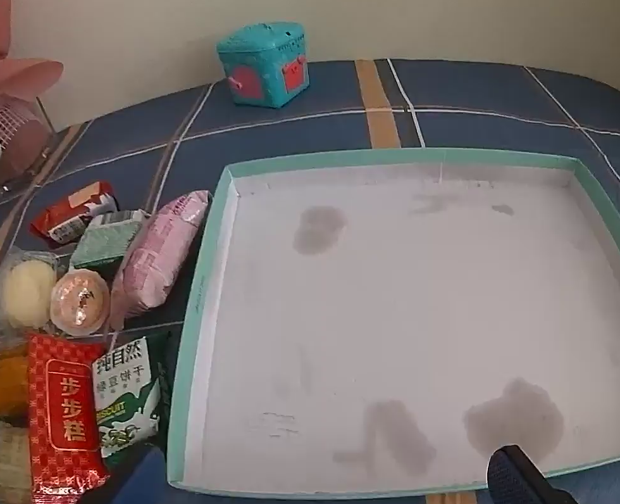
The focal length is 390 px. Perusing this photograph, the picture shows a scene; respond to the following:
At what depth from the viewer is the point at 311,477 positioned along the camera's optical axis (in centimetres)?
16.5

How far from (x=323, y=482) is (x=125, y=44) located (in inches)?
22.01

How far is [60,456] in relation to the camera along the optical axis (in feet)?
0.503

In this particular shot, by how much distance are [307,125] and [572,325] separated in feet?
0.939

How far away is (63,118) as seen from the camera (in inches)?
19.68

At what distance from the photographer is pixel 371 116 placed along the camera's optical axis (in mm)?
362

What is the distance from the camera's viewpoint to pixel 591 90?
0.418 meters

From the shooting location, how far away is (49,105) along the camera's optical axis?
478mm

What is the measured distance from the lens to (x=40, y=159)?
455mm

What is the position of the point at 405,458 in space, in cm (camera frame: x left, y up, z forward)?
(-4.7, -9.8, 16.5)

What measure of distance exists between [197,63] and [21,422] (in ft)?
1.528

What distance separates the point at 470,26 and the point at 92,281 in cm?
52.5

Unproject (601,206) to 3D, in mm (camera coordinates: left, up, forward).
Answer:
(-220, 47, 236)

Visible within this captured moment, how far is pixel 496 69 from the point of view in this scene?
44.5cm

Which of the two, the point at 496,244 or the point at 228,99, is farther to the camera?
the point at 228,99

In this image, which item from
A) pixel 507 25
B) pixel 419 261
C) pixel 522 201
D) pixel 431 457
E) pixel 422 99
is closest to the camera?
pixel 431 457

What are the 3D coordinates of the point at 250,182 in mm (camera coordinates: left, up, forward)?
(45, 55, 298)

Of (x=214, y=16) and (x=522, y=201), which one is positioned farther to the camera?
(x=214, y=16)

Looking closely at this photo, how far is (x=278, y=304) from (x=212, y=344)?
46 mm

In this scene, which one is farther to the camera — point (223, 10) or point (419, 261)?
point (223, 10)

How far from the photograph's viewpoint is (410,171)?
0.289 meters

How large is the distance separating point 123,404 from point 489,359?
0.203m

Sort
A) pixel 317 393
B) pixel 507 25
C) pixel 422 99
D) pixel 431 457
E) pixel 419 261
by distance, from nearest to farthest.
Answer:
pixel 431 457, pixel 317 393, pixel 419 261, pixel 422 99, pixel 507 25
